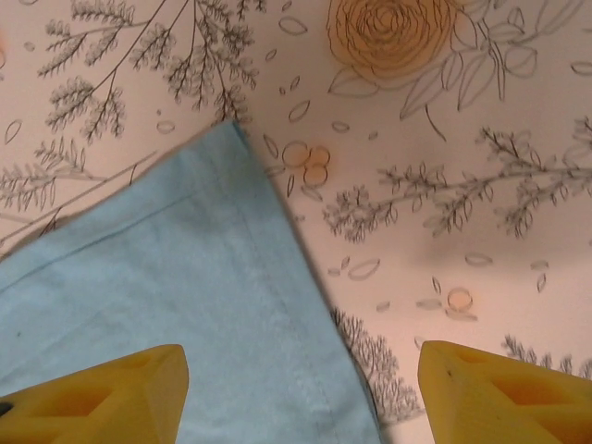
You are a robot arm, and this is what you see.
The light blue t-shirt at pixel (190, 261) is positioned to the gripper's left.
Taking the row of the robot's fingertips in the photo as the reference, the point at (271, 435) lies below it.
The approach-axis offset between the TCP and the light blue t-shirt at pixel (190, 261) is 5 centimetres.
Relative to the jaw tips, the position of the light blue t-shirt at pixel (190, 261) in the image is higher.
